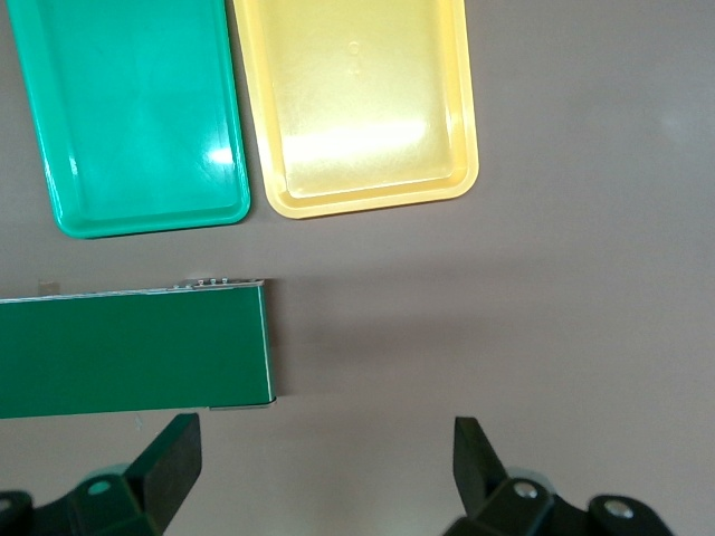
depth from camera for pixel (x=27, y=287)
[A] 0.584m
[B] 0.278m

A

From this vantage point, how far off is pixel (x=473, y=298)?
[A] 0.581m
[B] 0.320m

A

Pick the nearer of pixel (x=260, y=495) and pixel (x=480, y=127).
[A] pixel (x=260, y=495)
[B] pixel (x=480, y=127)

B

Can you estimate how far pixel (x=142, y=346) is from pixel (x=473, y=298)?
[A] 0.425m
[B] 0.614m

A

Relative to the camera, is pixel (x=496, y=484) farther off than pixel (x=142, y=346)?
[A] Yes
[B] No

B

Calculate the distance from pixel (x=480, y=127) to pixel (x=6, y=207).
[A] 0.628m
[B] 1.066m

A

